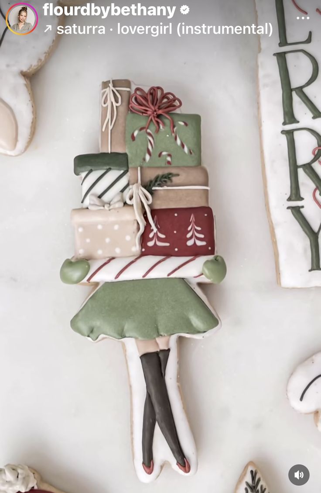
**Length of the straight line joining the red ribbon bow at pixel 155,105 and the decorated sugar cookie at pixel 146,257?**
About 47 millimetres

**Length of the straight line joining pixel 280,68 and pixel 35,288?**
About 107 millimetres

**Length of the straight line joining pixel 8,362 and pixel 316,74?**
About 136 millimetres

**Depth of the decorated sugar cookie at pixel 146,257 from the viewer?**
About 231 millimetres

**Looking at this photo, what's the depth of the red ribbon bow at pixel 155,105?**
About 235 millimetres

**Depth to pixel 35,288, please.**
About 245 millimetres

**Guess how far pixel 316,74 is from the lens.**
About 241 millimetres

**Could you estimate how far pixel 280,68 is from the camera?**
About 242 millimetres

